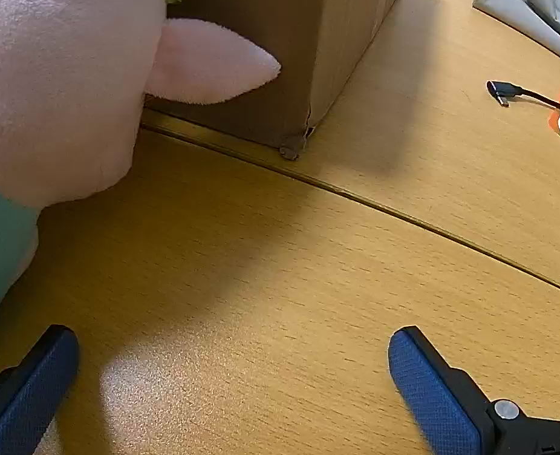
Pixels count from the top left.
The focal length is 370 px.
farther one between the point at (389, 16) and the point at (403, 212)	The point at (389, 16)
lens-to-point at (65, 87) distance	7.1 centimetres
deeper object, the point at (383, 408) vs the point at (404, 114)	The point at (404, 114)
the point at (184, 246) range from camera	13.4 centimetres
